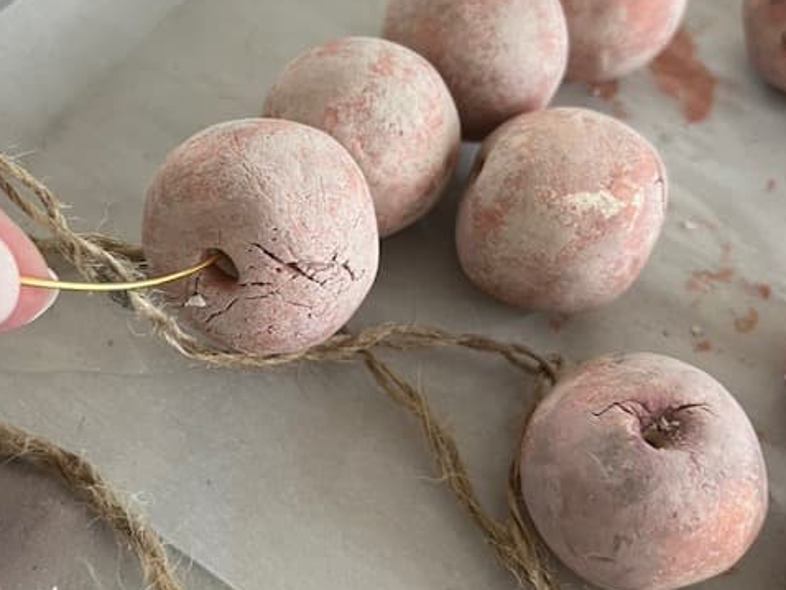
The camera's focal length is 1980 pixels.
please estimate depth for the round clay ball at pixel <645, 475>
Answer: Approx. 0.189 m.
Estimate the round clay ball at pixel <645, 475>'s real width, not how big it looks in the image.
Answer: Approx. 0.025 m.
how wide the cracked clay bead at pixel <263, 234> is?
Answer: Approx. 0.023 m.
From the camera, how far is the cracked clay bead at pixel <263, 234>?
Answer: Approx. 0.189 m.
